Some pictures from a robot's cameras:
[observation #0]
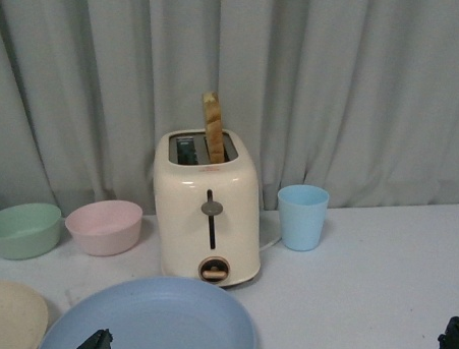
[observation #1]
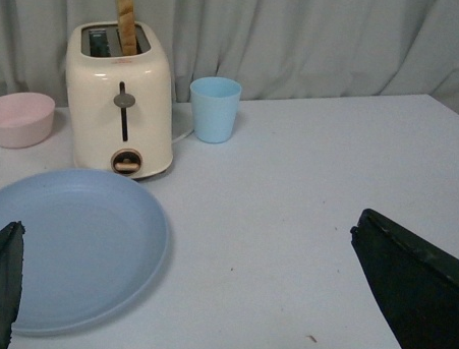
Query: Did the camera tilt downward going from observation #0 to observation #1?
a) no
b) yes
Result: b
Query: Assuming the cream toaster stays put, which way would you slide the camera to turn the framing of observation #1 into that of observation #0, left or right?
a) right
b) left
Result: b
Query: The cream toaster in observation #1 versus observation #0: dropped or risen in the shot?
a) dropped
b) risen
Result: b
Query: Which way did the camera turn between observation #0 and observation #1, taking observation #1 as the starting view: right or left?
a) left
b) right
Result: a
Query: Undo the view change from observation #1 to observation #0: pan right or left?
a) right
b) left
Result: a
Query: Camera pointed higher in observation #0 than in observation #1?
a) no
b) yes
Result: b
